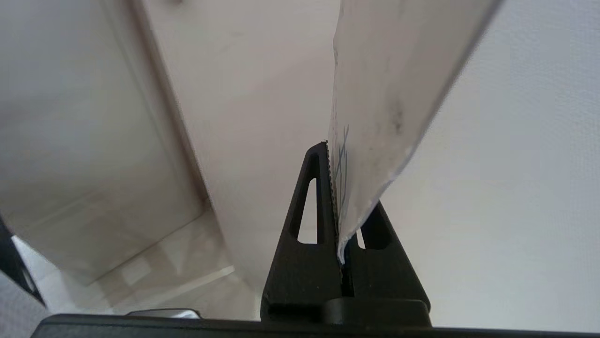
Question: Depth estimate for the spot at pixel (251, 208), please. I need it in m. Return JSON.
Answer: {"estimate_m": 0.529}

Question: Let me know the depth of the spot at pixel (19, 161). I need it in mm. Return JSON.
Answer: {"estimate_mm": 656}

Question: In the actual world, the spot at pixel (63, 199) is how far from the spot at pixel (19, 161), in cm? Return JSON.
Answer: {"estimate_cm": 14.1}

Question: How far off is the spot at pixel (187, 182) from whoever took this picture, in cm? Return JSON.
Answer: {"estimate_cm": 103.2}

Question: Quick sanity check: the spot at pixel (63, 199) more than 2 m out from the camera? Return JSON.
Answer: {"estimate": false}

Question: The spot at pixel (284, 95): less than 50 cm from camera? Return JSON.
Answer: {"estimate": true}

